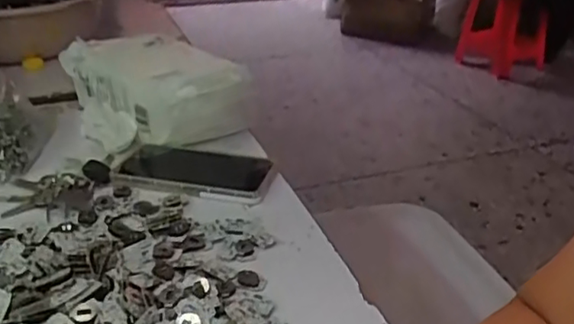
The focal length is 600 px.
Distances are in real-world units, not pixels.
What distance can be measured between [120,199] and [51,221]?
0.07 m

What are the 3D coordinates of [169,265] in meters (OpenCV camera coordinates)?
(-0.096, 0.085, 0.495)

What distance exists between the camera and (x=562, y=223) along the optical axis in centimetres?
188.3

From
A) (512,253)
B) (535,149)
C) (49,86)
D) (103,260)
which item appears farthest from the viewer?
(535,149)

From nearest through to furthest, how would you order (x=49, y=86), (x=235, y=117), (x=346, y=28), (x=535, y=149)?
(x=235, y=117)
(x=49, y=86)
(x=535, y=149)
(x=346, y=28)

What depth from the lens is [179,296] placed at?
458mm

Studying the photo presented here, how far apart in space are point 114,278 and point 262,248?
12.9 cm

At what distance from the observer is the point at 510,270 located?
174.4 cm

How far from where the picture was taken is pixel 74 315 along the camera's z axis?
440 millimetres

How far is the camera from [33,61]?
1.05 metres

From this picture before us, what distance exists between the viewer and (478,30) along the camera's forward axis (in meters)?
2.71

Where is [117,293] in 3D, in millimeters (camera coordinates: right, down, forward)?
(-126, 98, 448)

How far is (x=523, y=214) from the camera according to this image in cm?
188.2

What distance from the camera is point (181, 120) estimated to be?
65.2cm

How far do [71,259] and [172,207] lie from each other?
111 millimetres

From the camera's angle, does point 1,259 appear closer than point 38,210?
Yes

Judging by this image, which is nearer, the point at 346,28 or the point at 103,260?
the point at 103,260

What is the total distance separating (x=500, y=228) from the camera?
1.85 meters

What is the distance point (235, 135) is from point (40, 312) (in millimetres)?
353

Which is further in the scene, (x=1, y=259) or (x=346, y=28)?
(x=346, y=28)

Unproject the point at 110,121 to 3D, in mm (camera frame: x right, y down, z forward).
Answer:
(-205, -47, 701)

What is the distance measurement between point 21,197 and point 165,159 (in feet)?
0.49

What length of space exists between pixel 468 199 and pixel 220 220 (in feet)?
5.00
